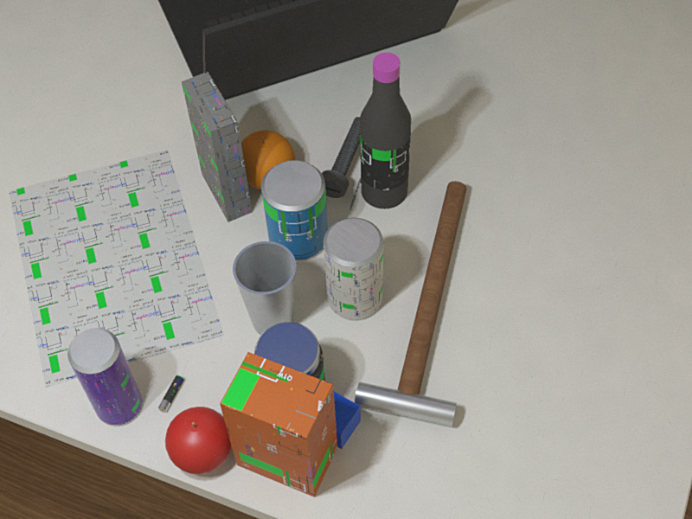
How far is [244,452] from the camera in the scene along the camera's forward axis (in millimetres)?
1079

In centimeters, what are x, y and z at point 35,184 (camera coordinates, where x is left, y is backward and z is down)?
(40.3, -134.1, -9.7)

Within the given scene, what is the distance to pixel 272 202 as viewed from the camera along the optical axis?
3.880 ft

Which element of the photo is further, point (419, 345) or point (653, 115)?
point (653, 115)

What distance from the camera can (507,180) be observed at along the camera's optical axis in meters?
1.329

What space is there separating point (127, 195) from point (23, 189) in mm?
137

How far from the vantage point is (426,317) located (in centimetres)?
119.0

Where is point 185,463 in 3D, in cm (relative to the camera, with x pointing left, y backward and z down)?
(16.7, -107.6, 21.2)

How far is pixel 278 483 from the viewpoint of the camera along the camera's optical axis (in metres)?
1.110

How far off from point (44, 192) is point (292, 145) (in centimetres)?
32.6

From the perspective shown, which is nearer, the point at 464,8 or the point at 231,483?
the point at 231,483

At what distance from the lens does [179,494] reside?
80.63 inches

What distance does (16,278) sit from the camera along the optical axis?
4.139 ft

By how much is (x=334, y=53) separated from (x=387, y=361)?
17.90 inches

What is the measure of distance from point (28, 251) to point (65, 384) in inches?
7.80

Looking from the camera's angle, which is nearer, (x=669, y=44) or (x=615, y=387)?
(x=615, y=387)

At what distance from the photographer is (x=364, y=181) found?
4.208 ft

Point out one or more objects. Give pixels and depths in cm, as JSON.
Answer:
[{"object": "can", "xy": [296, 208], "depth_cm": 117.7}]
